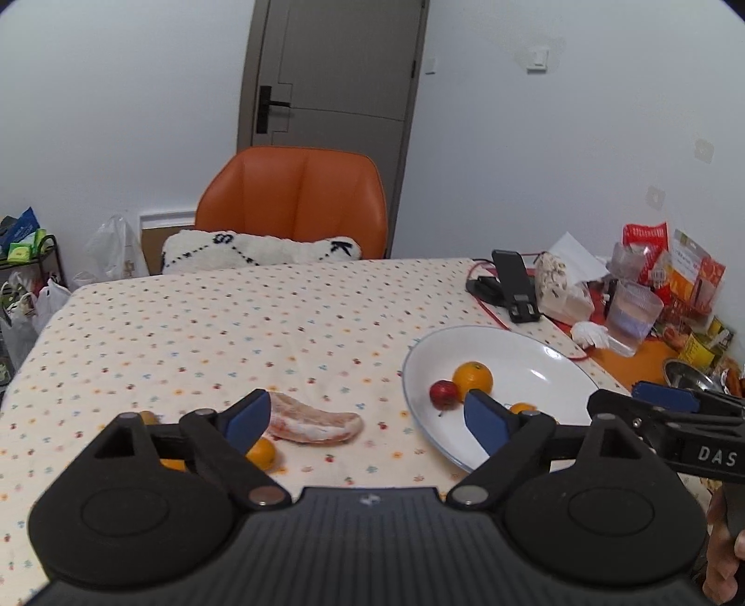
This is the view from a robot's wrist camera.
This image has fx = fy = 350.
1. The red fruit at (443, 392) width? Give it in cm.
I'd say 2.5 cm.
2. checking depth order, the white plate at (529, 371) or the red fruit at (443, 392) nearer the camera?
The red fruit is nearer.
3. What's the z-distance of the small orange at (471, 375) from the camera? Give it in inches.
The camera is 11.7 in from the small orange at (471, 375).
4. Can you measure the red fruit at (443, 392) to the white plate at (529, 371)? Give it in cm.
About 12.4 cm, straight-line.
